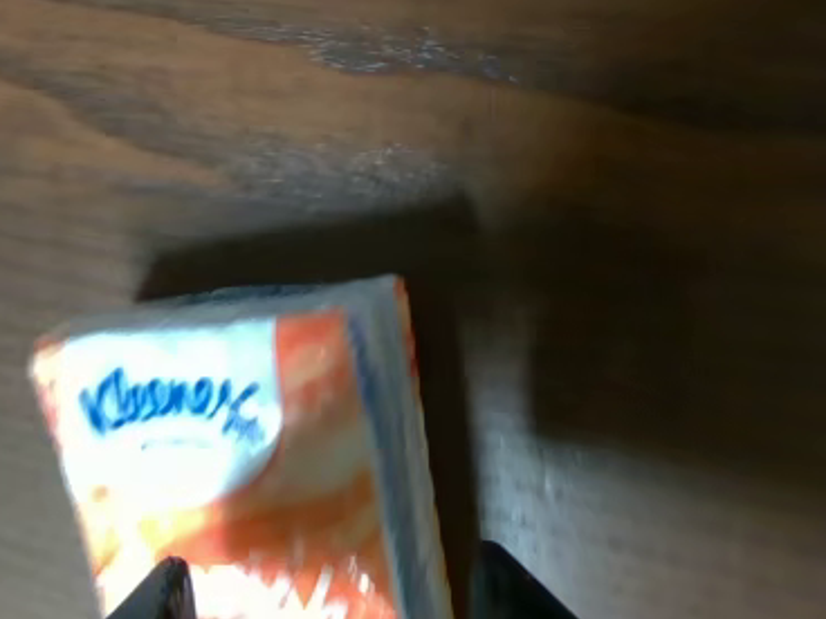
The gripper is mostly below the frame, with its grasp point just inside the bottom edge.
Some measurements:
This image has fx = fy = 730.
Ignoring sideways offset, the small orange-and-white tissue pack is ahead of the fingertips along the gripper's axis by 1.3 centimeters.
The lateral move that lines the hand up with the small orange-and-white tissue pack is 1.0 centimeters to the left.
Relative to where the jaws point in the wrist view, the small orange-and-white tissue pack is 2.4 centimeters up.
